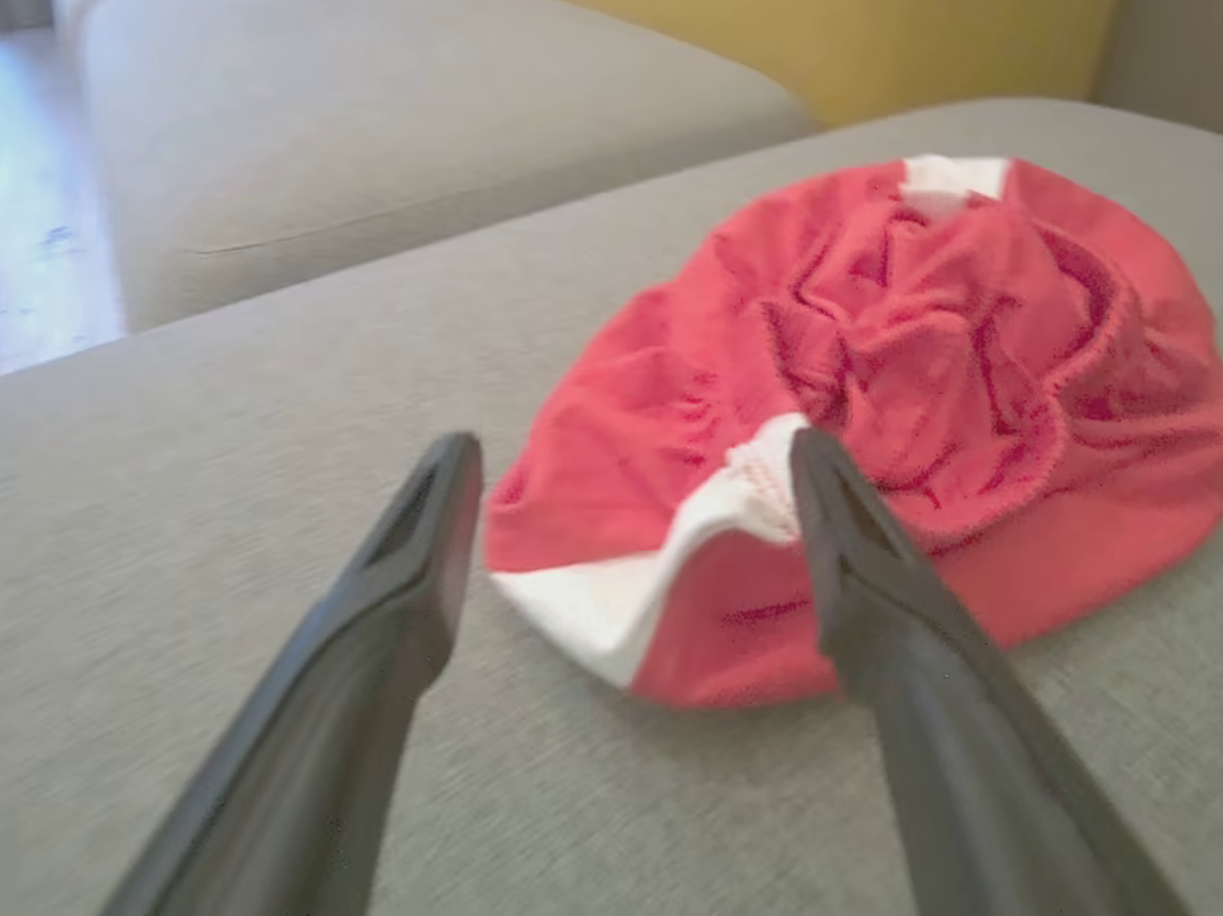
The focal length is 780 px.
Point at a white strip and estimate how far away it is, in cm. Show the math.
Pixel: (941, 181)
Endpoints: (902, 186), (1003, 189)
Apparent size = sqrt((1003 - 902)^2 + (189 - 186)^2) = 101 px
True size: about 3.2 cm
Distance = focal length * true size / apparent size = 780 * 3.2 / 101 = 24.7 cm
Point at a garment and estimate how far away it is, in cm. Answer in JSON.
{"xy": [933, 305], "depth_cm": 18.6}
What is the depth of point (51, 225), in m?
1.328
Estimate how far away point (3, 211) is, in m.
1.392
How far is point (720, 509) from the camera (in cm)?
14.4
